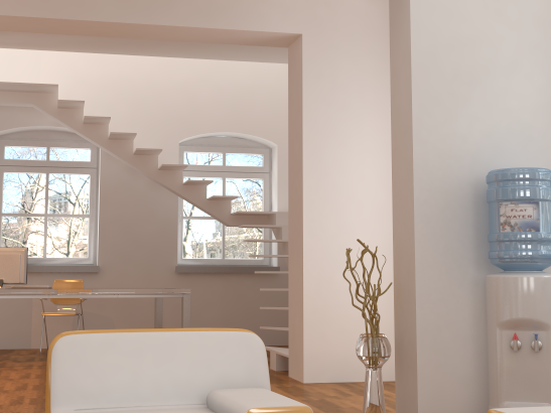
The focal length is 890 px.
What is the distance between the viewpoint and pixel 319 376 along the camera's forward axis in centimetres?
757

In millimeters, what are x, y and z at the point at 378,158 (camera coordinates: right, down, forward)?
(900, -421, 7843)

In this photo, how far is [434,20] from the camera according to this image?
5386mm

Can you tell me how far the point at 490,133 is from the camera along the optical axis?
5412 mm

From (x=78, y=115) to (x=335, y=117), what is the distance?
3959 mm

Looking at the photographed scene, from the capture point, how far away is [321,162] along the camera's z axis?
7718 mm

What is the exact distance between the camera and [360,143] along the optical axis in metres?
7.81

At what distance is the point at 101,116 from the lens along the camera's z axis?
11220mm

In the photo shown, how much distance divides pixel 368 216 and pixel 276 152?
415 centimetres

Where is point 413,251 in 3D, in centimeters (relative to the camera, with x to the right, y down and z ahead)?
(81, 26, 526)

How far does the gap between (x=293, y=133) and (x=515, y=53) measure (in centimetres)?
285

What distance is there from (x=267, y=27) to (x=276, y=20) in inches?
4.2

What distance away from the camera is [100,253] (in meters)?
11.1

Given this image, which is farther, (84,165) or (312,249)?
(84,165)

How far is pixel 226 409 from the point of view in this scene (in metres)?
3.38

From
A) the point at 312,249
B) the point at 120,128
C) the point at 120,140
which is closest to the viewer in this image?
the point at 312,249

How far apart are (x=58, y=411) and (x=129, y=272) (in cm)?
773

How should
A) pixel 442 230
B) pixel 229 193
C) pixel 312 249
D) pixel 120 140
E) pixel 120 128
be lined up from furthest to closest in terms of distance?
pixel 229 193, pixel 120 128, pixel 120 140, pixel 312 249, pixel 442 230

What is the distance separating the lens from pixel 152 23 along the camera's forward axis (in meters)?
7.46

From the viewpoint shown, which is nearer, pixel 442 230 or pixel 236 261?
pixel 442 230

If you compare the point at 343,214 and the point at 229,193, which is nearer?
the point at 343,214

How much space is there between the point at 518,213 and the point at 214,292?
270 inches

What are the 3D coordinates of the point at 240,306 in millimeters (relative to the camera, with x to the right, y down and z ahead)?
(-451, 1273, 11460)
